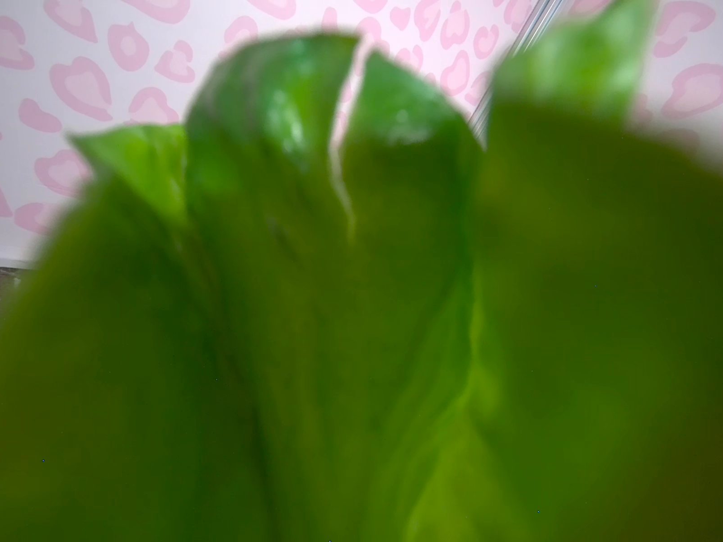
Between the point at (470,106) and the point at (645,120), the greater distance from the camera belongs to the point at (470,106).
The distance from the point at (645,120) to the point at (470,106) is 30 centimetres.
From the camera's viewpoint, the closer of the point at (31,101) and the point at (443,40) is the point at (31,101).
